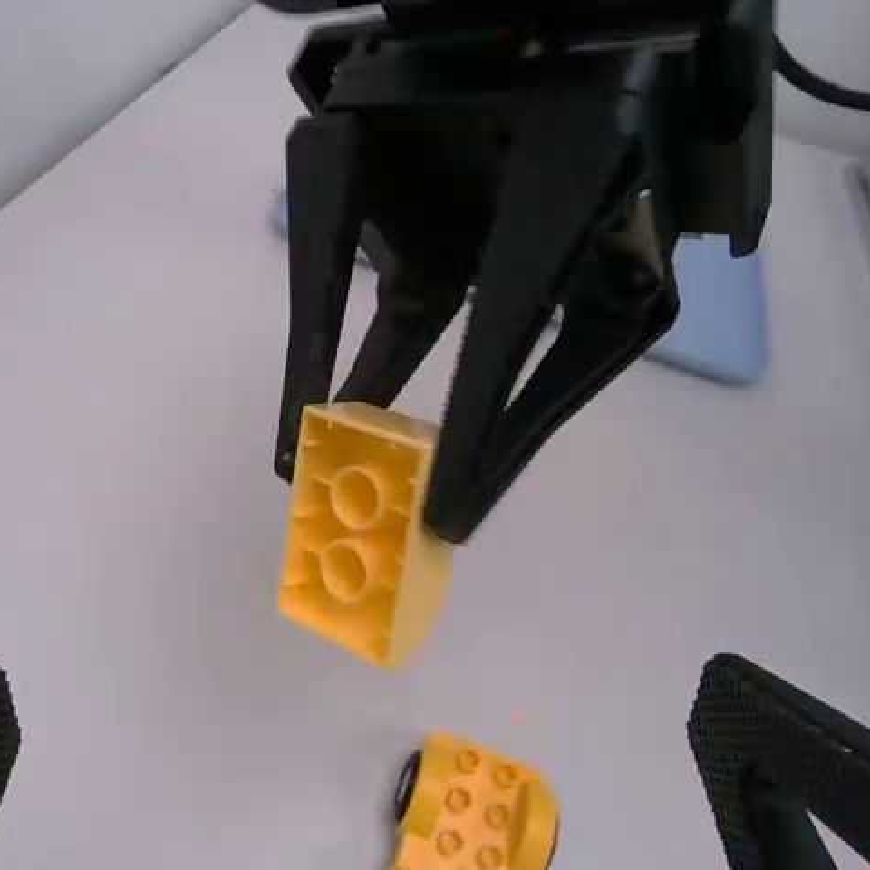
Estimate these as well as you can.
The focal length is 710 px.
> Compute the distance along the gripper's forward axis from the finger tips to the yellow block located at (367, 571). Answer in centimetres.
The yellow block located at (367, 571) is 4.5 centimetres ahead.
